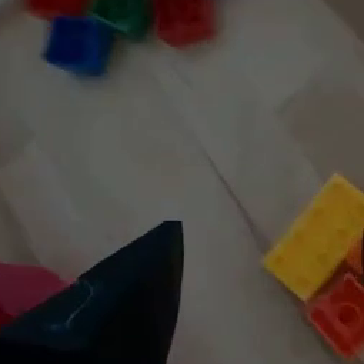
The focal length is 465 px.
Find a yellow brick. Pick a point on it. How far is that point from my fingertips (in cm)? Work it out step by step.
Where the fingertips would meet: at (279, 239), depth ≈ 10.9 cm
Yellow brick: at (322, 234), depth ≈ 24.5 cm
Forward = object depth − fingertip depth = 24.5 − 10.9 = 13.6 cm
Right of the fingertips ≈ 3.6 cm
Down from the fingertips ≈ 2.1 cm
Total distance = √(forward² + right² + down²) = √(13.6² + 3.6² + 2.1²) = 14.2 cm
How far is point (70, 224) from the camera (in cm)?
30.3
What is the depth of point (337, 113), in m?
0.271
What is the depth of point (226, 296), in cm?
27.3
